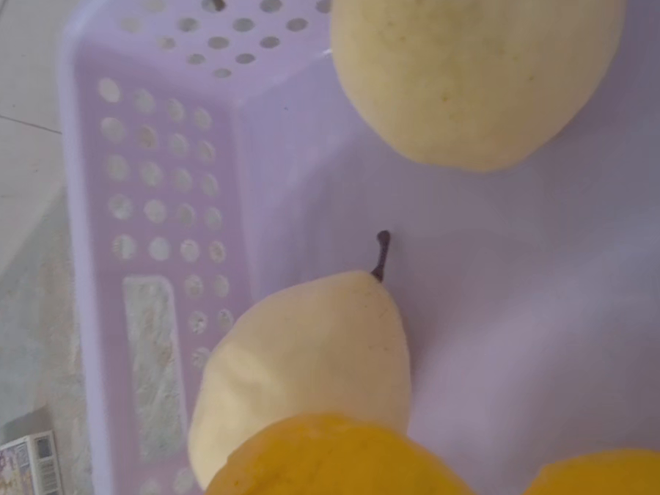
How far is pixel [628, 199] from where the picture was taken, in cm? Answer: approximately 15.6 centimeters
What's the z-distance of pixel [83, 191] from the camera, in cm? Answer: approximately 18.9 centimeters
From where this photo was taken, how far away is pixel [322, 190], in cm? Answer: approximately 22.6 centimeters
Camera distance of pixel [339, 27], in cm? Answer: approximately 13.6 centimeters
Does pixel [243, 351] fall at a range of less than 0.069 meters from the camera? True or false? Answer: false
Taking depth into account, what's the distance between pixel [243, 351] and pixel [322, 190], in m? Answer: approximately 0.090 meters
